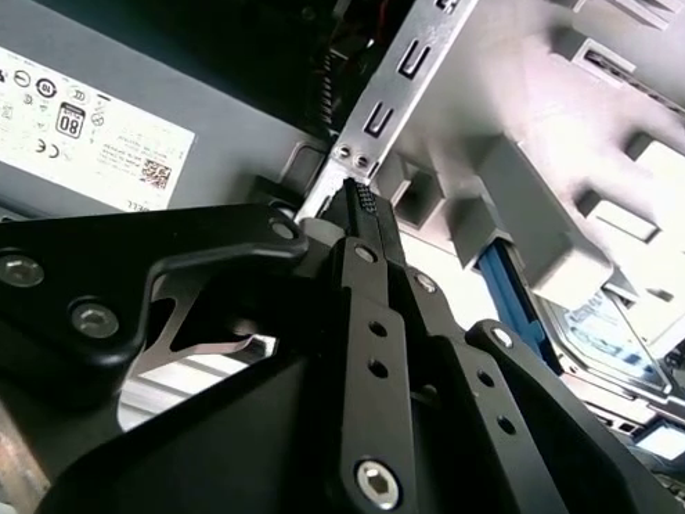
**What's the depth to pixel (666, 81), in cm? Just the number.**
34.0

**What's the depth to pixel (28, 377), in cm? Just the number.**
6.8

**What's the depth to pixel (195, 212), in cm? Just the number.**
10.4

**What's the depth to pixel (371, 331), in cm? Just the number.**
9.4

